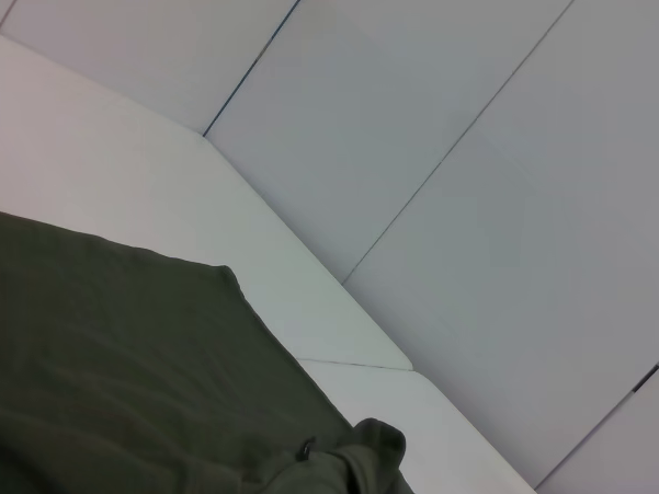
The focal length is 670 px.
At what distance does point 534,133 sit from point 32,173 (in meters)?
0.632

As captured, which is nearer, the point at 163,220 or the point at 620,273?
the point at 163,220

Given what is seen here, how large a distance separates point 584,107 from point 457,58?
0.662 feet

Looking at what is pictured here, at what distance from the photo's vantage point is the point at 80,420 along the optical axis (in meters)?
0.365

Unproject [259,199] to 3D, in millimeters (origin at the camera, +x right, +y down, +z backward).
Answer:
(-113, -76, -1076)

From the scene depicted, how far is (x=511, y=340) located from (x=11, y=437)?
68.0cm

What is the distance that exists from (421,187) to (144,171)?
39.8 centimetres

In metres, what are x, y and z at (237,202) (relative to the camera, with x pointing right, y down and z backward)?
(-0.135, -0.066, -0.978)

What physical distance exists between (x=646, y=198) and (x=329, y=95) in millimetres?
502

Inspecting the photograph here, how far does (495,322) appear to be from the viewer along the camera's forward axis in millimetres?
894

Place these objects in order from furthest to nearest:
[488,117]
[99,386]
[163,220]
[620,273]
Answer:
1. [488,117]
2. [620,273]
3. [163,220]
4. [99,386]

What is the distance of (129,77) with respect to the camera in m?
1.030

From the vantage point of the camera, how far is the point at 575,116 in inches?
35.00

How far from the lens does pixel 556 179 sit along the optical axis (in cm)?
88.7

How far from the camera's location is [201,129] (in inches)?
46.54

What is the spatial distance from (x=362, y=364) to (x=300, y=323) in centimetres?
8.8

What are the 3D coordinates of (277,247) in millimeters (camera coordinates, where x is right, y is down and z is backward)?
(-72, 0, -929)

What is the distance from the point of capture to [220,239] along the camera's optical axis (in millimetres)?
793

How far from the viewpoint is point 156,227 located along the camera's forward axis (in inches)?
27.00

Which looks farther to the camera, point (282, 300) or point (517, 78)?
point (517, 78)

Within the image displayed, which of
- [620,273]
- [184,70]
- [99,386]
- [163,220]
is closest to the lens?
[99,386]

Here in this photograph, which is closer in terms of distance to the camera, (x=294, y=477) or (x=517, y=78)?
(x=294, y=477)

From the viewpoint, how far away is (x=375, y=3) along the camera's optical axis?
42.03 inches
